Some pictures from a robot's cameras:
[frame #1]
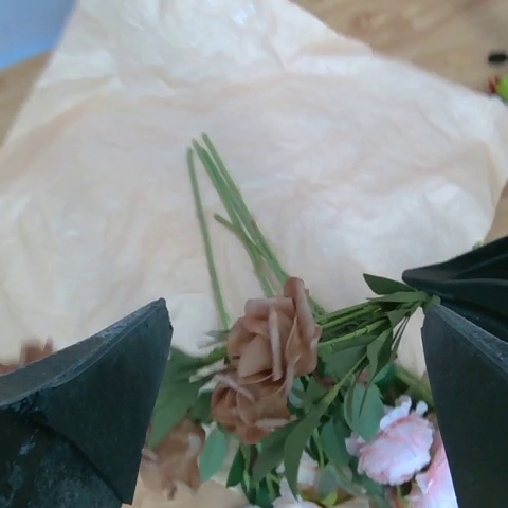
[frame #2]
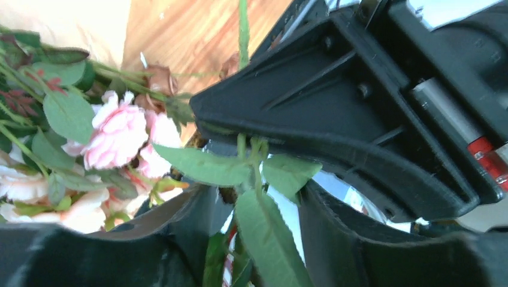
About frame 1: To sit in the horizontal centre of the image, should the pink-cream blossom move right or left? Left
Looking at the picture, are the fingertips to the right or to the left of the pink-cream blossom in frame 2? Right
